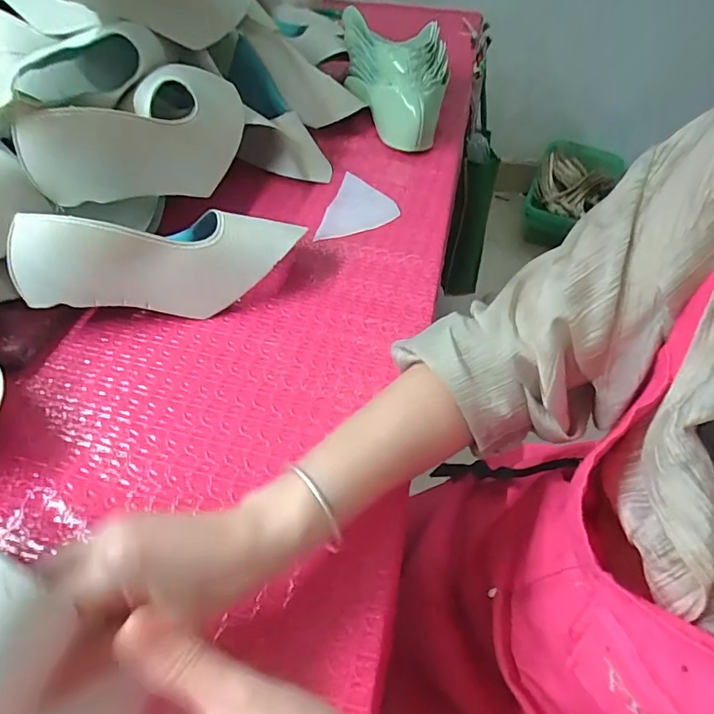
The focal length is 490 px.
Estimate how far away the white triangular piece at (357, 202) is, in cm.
57.3
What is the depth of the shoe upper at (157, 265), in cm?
44.4
